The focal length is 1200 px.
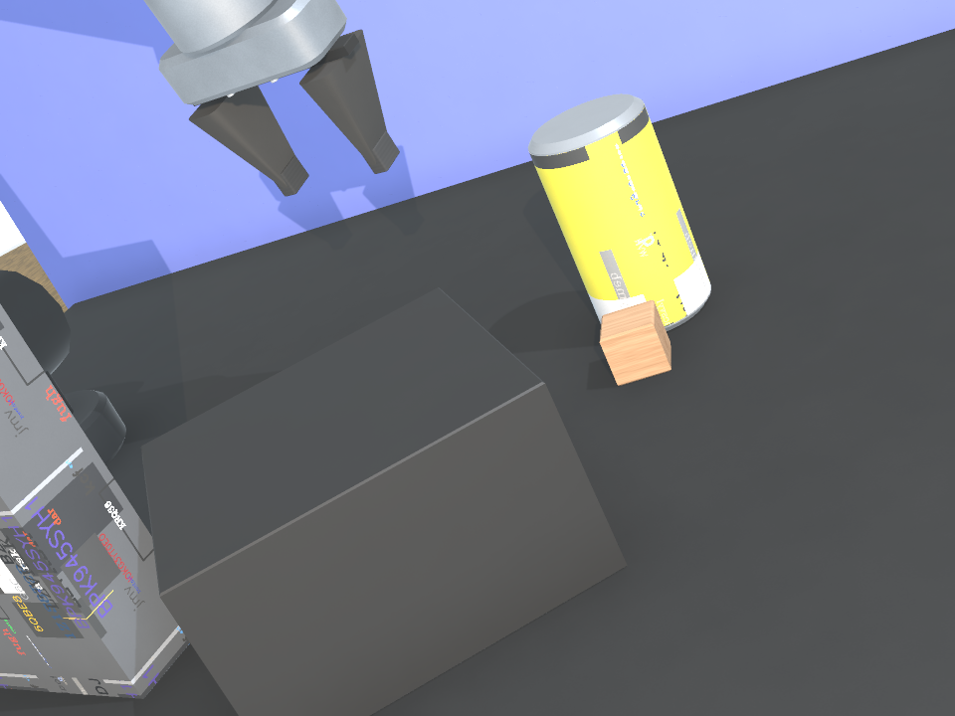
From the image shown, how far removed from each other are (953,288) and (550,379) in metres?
0.21

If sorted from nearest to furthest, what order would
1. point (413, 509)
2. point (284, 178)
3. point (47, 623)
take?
point (413, 509)
point (47, 623)
point (284, 178)

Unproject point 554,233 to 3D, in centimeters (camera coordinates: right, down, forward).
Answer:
(5.6, -9.0, 86.8)

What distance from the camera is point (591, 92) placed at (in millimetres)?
999

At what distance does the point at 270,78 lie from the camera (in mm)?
635

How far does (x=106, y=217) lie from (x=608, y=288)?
70.9cm

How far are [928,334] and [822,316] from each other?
2.53 inches

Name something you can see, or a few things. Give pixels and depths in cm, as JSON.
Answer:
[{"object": "can", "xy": [620, 209], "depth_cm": 63.0}, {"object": "cube", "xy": [636, 343], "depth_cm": 61.9}]

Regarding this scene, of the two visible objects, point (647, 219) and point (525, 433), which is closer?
point (525, 433)

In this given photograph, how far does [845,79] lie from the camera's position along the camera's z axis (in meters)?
0.90

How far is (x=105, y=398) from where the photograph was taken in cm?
85.8

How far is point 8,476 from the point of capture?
51.5 centimetres

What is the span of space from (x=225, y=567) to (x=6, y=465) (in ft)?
0.44

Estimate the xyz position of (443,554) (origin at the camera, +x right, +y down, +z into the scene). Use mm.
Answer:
(-13, 77, 469)

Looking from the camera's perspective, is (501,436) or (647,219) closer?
(501,436)

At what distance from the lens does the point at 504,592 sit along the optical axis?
0.48m

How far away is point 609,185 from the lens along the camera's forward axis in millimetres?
624

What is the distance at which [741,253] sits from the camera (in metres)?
0.71
